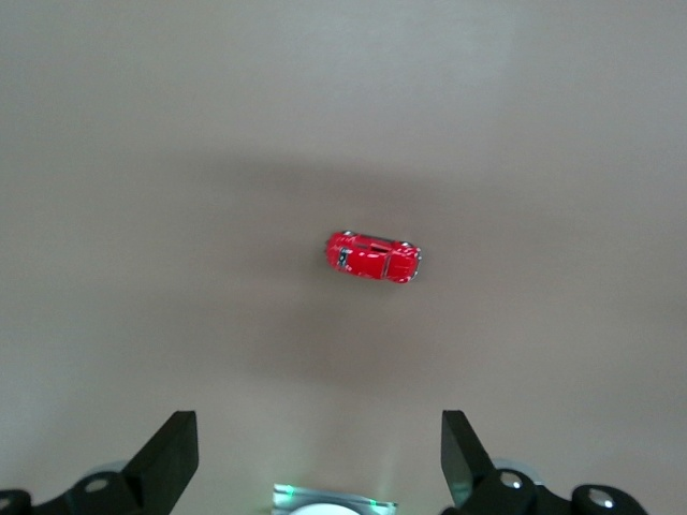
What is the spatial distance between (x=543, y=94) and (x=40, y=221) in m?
0.46

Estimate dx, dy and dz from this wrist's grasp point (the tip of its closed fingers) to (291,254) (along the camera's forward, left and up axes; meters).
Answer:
(0.225, 0.041, 0.069)

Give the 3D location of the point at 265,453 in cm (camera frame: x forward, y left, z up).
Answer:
(48.4, 9.5, -22.3)

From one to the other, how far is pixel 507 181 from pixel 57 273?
43.3cm

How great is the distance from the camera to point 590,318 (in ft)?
1.30

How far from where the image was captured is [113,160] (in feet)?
1.17

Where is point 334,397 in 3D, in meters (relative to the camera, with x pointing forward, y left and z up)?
(0.456, 0.014, -0.149)

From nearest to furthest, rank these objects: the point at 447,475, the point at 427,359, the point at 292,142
the point at 447,475, the point at 292,142, the point at 427,359

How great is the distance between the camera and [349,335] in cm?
42.7

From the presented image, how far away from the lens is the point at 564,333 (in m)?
0.41

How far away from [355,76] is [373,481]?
43.9 cm

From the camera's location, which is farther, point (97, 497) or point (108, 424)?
point (108, 424)

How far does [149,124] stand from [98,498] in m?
0.32

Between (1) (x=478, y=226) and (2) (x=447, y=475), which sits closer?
(2) (x=447, y=475)

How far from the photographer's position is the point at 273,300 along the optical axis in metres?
0.41

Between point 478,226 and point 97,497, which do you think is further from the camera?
point 478,226

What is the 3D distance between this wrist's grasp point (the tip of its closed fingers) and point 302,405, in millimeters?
314

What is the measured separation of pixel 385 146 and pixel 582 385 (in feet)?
1.04

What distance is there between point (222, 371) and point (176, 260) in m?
0.13

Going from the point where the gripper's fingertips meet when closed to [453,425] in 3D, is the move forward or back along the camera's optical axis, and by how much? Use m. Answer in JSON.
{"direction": "back", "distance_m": 0.025}

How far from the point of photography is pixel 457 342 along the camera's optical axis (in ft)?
1.38

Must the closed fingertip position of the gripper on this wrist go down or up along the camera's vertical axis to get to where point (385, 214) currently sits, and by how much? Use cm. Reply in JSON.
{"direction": "up", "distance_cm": 10.5}

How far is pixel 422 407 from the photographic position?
45.4 centimetres

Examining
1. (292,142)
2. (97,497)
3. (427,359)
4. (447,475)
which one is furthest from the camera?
(427,359)

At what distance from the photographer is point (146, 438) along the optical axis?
0.48m

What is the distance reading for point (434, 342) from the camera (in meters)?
0.42

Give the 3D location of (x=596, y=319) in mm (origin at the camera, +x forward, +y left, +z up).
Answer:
(396, -239, -55)
